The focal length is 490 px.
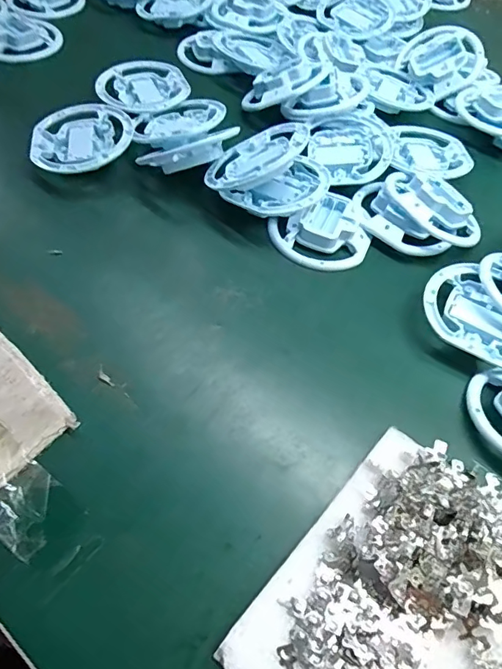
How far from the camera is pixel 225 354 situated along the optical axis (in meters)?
0.391

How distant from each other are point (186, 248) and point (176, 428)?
0.180 m

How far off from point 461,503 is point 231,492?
146 mm

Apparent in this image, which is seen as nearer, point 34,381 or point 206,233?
point 34,381

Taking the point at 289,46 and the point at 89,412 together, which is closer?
the point at 89,412

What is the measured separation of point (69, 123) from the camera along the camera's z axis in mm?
528

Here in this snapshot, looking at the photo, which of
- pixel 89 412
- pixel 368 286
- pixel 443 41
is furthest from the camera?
pixel 443 41

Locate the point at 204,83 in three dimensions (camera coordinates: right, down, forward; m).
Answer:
(-0.058, -0.309, 0.606)

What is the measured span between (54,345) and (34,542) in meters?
0.148

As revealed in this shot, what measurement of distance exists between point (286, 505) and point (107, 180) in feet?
1.209

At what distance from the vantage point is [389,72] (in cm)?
64.3

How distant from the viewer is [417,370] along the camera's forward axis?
15.59 inches

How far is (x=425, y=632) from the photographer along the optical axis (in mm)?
280

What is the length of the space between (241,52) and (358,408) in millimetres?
496

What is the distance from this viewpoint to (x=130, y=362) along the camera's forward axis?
15.05 inches

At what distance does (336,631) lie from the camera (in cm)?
27.3

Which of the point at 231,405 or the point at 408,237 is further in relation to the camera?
the point at 408,237

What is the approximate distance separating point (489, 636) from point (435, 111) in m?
0.565

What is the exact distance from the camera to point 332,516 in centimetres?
31.5

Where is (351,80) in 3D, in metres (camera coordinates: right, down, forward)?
(0.115, -0.289, 0.561)

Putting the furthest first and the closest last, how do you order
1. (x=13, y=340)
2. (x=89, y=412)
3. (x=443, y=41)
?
1. (x=443, y=41)
2. (x=13, y=340)
3. (x=89, y=412)

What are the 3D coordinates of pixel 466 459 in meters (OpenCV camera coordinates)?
(0.154, 0.090, 0.352)

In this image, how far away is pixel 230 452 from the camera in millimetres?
348
